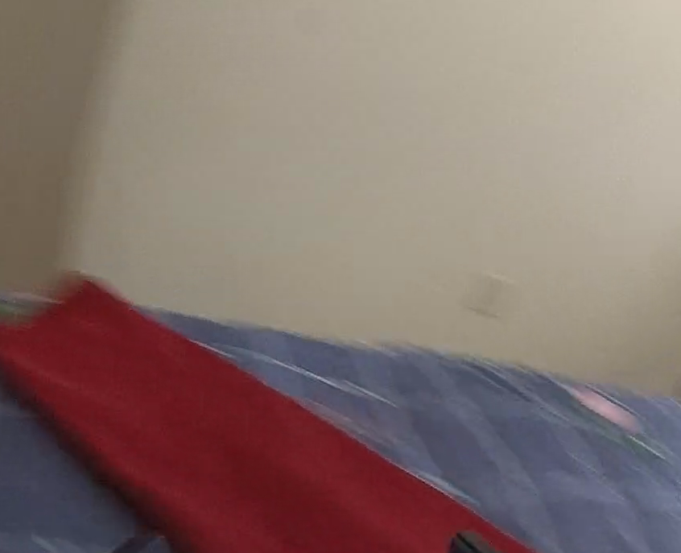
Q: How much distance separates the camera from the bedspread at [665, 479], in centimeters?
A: Roughly 35.5cm
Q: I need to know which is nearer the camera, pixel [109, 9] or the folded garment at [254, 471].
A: The folded garment at [254, 471]
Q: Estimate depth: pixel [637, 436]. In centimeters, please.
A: Roughly 39.6cm
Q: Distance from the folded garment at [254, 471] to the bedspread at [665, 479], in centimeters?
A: Roughly 30.0cm
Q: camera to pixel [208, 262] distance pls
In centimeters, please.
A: Roughly 110.8cm
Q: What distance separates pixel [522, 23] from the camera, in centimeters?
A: Roughly 105.8cm
